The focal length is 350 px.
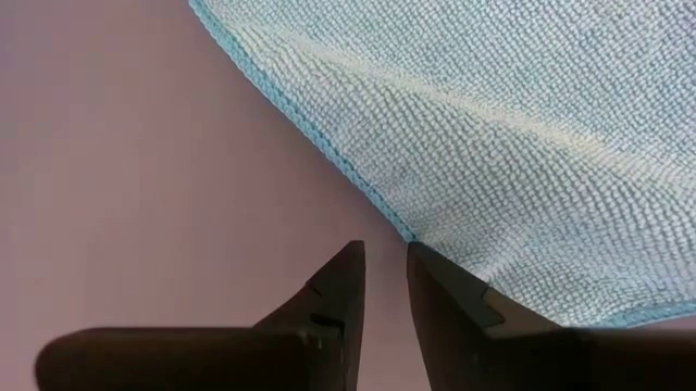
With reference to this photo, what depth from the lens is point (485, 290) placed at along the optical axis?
0.238 feet

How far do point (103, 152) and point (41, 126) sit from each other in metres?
0.027

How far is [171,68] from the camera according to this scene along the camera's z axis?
0.129 metres

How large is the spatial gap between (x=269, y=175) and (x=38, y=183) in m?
0.090

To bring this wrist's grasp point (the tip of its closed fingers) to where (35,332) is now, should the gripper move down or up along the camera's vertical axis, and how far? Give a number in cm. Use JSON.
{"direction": "down", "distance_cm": 3.3}

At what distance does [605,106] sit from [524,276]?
58mm

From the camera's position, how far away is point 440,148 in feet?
0.335

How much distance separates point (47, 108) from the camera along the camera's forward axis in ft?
0.435

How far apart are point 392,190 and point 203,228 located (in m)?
0.071

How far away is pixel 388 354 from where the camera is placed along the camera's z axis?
0.416 feet

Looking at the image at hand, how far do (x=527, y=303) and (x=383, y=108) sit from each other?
0.078 metres

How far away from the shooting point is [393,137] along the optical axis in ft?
0.343

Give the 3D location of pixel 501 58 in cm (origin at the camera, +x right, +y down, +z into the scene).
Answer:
(4.8, -4.4, 11.1)

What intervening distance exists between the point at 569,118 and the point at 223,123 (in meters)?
0.116

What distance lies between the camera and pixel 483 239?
0.109m

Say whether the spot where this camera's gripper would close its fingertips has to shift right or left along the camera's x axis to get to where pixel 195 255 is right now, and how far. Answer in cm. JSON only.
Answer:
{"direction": "left", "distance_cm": 6.8}

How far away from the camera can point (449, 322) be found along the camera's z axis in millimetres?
69

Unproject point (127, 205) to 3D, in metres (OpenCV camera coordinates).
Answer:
(-0.083, 0.003, 0.132)

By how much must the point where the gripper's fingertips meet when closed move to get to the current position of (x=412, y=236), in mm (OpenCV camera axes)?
(10, -6, 5)

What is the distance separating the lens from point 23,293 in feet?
0.440

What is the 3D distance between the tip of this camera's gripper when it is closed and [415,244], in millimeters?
13

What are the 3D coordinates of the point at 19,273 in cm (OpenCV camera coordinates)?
(-12.7, 2.9, 13.4)
